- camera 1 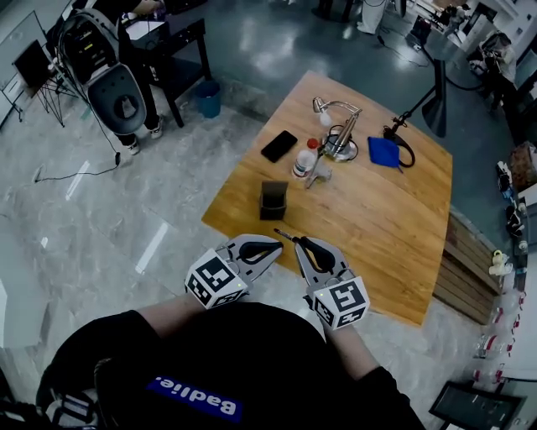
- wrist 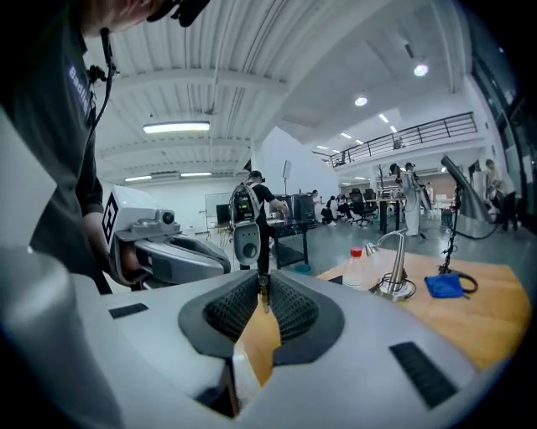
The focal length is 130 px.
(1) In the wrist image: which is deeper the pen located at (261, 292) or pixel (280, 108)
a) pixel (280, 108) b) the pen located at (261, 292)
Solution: a
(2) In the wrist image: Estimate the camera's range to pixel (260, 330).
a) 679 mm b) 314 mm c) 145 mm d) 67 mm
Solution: b
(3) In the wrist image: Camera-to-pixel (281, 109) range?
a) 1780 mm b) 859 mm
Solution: a
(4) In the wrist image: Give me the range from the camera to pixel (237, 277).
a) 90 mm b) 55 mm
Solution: a
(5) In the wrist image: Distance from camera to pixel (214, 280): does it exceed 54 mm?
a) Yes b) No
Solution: a
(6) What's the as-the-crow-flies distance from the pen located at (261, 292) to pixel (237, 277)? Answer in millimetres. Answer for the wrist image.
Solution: 26 mm
